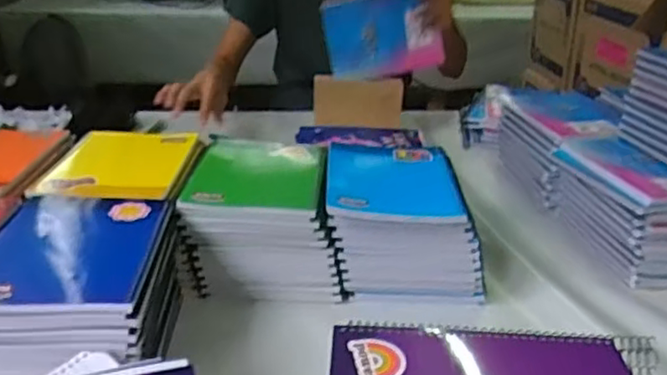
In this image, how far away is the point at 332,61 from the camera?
116.9cm

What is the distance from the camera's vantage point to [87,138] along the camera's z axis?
83.6 cm

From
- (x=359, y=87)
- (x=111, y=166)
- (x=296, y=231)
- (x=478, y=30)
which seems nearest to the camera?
(x=296, y=231)

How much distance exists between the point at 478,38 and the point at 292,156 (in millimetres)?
1822

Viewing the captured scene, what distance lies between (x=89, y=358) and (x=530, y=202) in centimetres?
71.8

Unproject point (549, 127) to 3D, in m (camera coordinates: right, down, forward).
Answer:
(0.329, -0.091, 0.995)

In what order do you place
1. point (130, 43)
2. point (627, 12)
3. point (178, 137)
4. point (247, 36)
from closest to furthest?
point (178, 137) < point (247, 36) < point (627, 12) < point (130, 43)

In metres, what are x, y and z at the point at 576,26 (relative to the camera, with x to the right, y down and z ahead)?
(0.646, -0.428, 1.729)

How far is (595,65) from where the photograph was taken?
5.434ft

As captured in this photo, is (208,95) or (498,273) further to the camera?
(208,95)

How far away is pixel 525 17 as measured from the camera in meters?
2.315

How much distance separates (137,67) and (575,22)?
1.357 m

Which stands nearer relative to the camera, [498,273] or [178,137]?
[498,273]

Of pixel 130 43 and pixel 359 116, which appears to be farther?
pixel 130 43

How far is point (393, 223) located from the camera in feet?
2.291

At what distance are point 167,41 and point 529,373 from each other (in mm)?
1993

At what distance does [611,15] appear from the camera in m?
1.584

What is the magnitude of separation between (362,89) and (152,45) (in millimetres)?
1223

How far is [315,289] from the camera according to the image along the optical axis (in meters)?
0.731

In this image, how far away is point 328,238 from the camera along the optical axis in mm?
702

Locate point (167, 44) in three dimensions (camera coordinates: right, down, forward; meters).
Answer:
(-0.560, -0.481, 2.194)

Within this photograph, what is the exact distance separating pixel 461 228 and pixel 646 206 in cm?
21.3

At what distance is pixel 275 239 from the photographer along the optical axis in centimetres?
69.7
